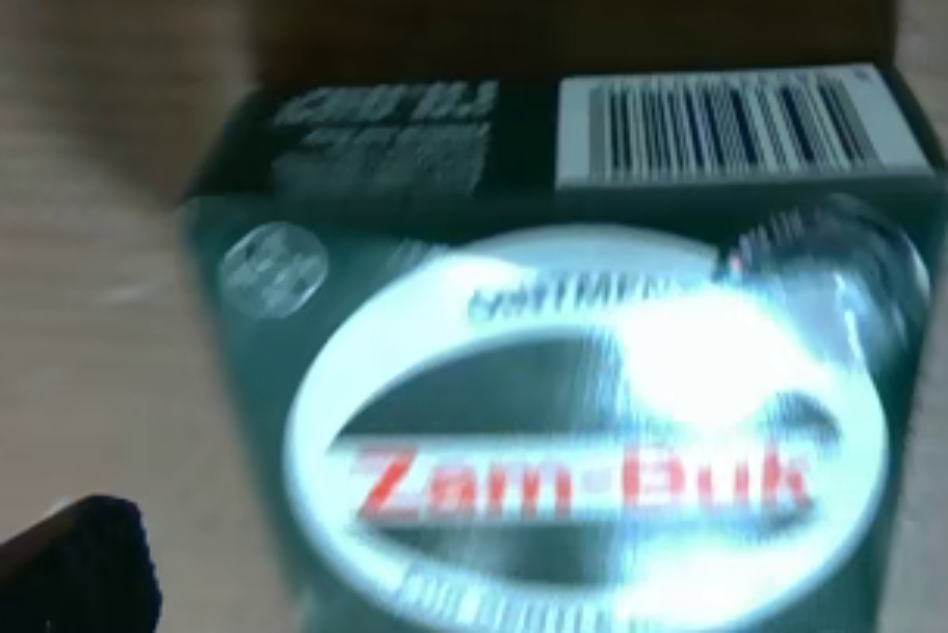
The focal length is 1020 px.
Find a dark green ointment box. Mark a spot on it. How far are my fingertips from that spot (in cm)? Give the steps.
Where the fingertips would meet: pixel (570, 545), depth ≈ 9.5 cm
Dark green ointment box: pixel (569, 282), depth ≈ 8.2 cm
Ahead = object depth - fingertip depth = 8.2 - 9.5 = -1.3 cm
Right of the fingertips ≈ 0.0 cm
Down from the fingertips ≈ -2.6 cm
Straight-line distance = sqrt(ahead^2 + right^2 + down^2) = sqrt((-1.3)^2 + 0.0^2 + (-2.6)^2) = 2.9 cm
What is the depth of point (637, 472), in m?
0.093
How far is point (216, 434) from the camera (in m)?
0.127
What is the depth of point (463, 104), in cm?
9.4
